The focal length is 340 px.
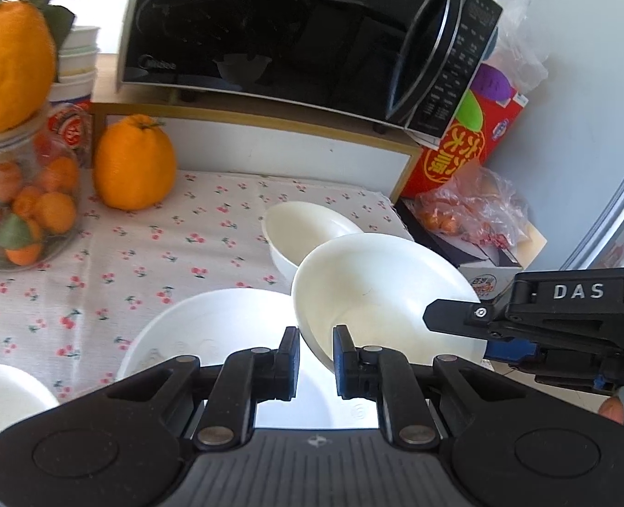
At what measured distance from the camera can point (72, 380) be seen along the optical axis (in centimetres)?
18.6

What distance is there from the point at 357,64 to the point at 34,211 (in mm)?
386

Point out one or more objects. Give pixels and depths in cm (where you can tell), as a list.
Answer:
- larger white bowl (208, 334): 22.7 cm
- black microwave (300, 20): 31.6 cm
- red box (465, 145): 68.9 cm
- orange (1, 67)
- tilted white bowl (378, 292): 20.8 cm

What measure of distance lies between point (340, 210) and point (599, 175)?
0.608m

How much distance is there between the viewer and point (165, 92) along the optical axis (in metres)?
0.392

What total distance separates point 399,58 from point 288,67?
0.152 metres

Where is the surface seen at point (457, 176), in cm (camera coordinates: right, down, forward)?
(31.4, -16.7, 68.0)

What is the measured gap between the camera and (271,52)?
33.2 centimetres

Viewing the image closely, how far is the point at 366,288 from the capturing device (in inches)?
8.15

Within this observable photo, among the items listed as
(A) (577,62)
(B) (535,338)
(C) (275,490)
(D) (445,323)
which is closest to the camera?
(C) (275,490)

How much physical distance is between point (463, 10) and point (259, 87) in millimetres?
287

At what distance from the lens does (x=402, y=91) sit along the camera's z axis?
1.357 feet

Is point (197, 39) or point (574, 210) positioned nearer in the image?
point (197, 39)

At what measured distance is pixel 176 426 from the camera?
0.222 ft

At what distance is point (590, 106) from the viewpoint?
20.89 inches

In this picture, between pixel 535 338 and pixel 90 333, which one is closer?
pixel 535 338

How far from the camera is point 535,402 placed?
0.062 meters

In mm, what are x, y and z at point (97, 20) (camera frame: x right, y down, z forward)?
(-340, -369, 366)
